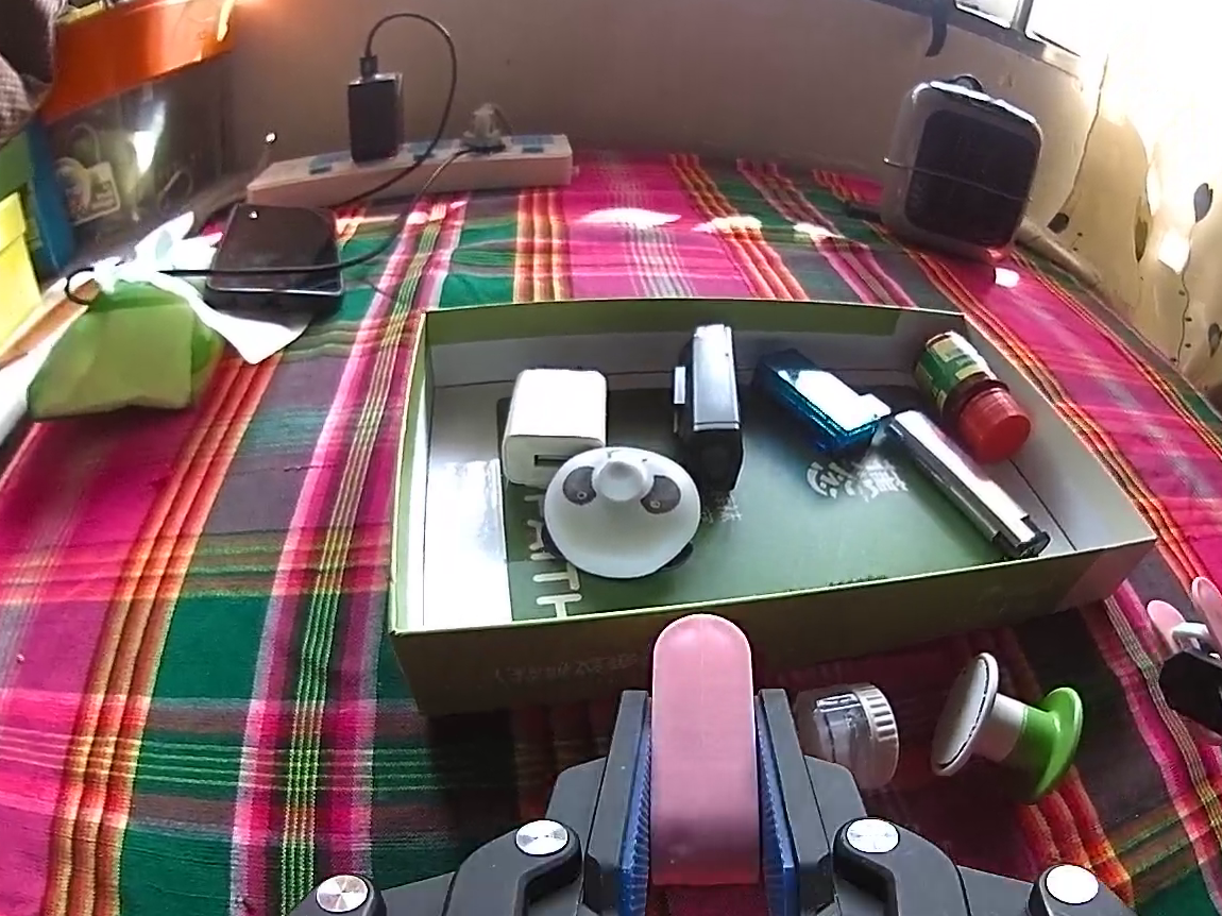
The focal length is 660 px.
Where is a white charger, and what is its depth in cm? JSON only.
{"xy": [553, 406], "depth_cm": 20.8}
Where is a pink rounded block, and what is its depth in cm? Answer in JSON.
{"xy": [700, 661], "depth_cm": 11.5}
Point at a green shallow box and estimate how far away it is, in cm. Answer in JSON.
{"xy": [825, 555], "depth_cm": 21.0}
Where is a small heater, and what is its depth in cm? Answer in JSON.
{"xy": [966, 152], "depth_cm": 39.2}
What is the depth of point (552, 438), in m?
0.200
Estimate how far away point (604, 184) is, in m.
0.445
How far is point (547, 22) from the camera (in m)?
0.449
